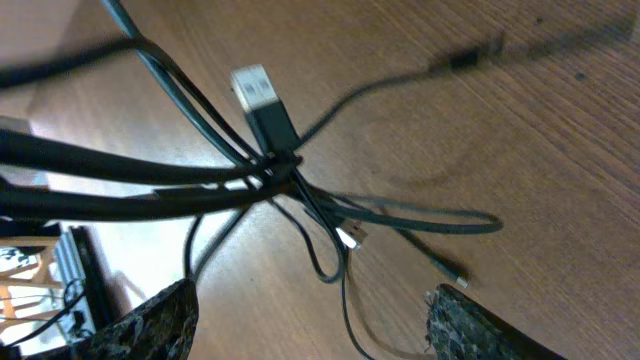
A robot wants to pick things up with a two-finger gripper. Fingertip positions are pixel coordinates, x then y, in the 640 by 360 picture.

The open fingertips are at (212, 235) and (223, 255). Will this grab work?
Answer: Yes

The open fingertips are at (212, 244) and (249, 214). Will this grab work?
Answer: No

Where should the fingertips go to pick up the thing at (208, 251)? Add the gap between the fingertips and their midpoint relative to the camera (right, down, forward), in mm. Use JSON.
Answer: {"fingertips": [[210, 234], [223, 257]], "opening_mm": 32, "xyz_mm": [-107, 72, 346]}

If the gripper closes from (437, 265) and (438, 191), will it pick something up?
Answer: Yes

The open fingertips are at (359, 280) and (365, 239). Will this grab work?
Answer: No

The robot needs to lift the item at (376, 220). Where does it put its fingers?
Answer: [[407, 245], [413, 204]]

